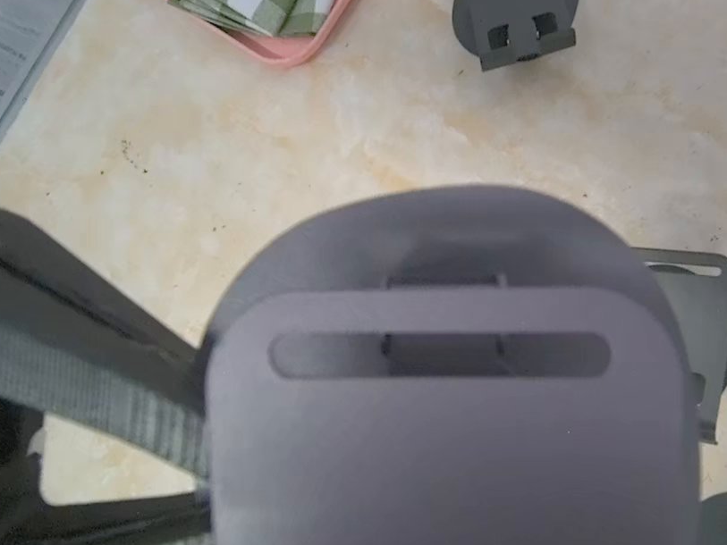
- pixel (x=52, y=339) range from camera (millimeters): 87
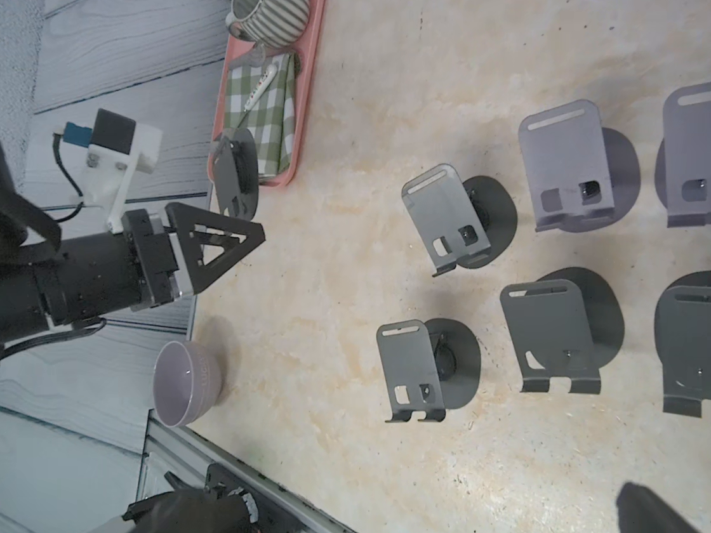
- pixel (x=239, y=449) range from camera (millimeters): 647
